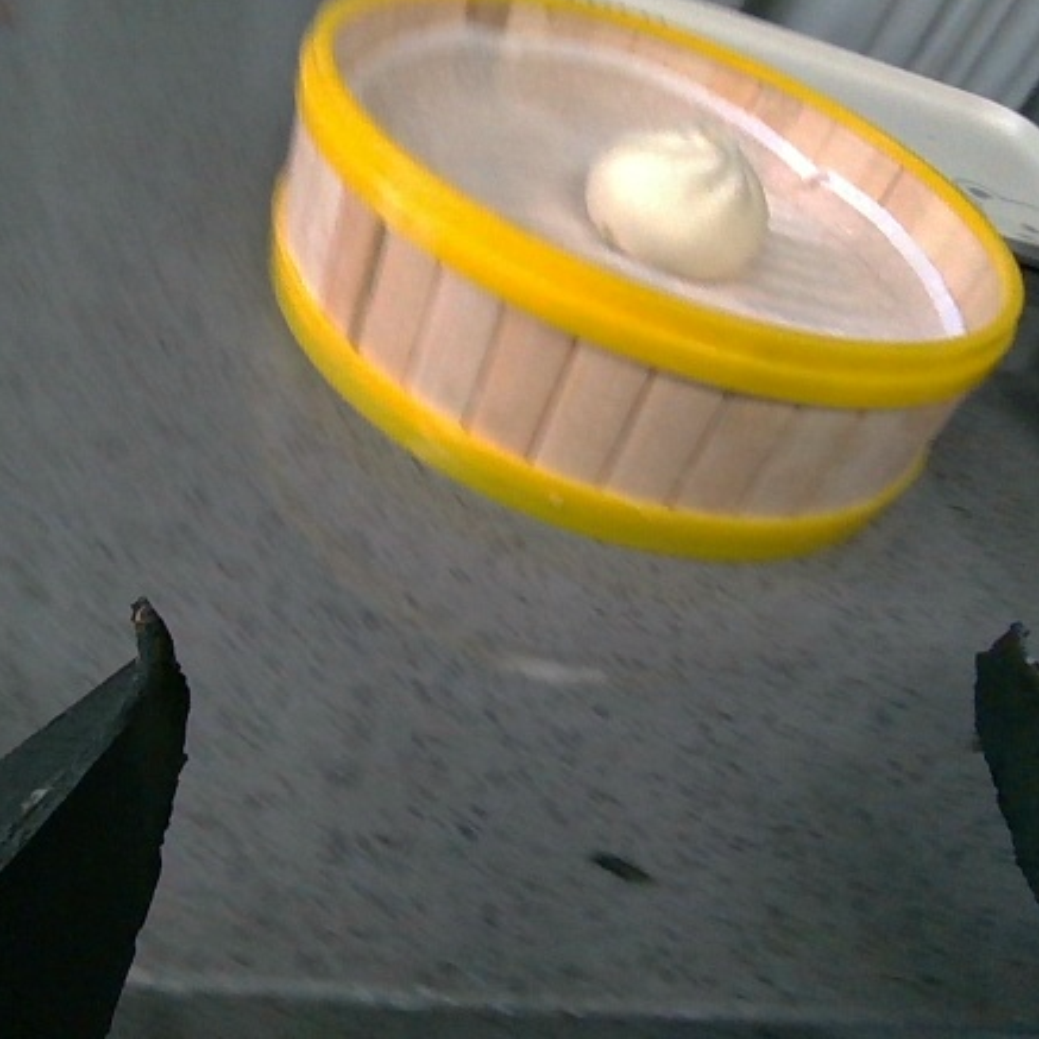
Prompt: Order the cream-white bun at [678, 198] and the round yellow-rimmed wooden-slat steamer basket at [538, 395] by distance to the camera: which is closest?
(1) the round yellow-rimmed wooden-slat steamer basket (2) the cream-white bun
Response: 1

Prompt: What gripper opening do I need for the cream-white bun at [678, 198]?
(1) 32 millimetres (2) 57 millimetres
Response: 2

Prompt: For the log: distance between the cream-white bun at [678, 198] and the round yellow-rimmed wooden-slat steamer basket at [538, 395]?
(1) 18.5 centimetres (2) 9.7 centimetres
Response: 2

